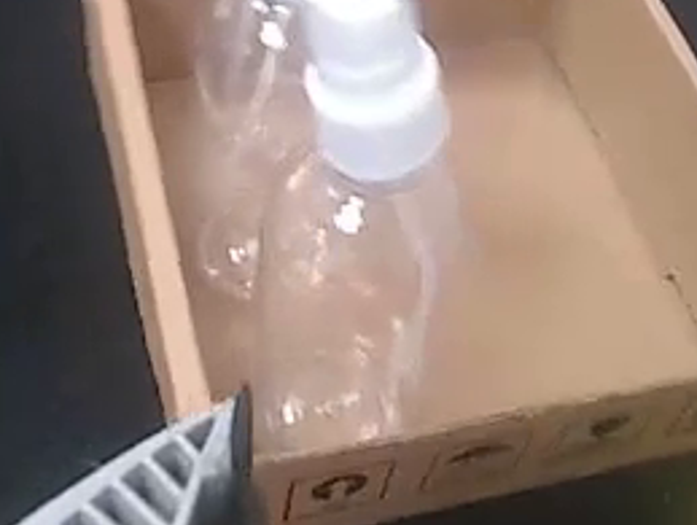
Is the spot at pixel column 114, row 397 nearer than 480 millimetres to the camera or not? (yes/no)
yes
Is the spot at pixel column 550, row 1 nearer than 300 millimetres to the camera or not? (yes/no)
no
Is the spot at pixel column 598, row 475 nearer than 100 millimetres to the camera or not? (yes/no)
no
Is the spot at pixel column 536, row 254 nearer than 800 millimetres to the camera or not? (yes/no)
yes
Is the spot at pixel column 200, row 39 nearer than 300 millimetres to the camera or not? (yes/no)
no
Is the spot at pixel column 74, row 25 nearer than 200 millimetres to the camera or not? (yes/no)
no
